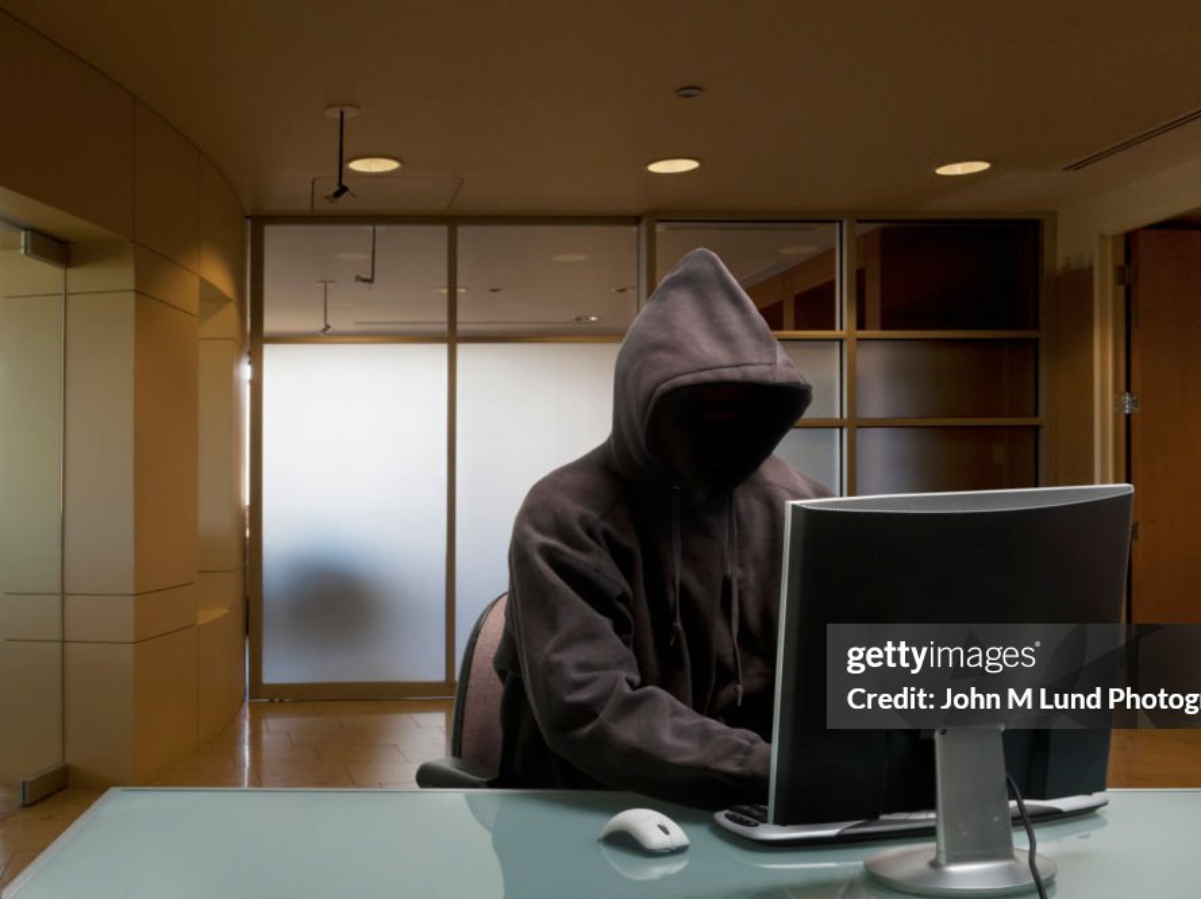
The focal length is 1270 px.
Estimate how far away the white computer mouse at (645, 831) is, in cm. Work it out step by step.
Opposite edges: (606, 821), (688, 847)
Actual span ≈ 10.0 cm
Apparent span = sqrt((688 - 606)^2 + (847 - 821)^2) = 86 px
Depth = focal length * actual span / apparent span = 1270 * 10.0 / 86 = 147.7 cm
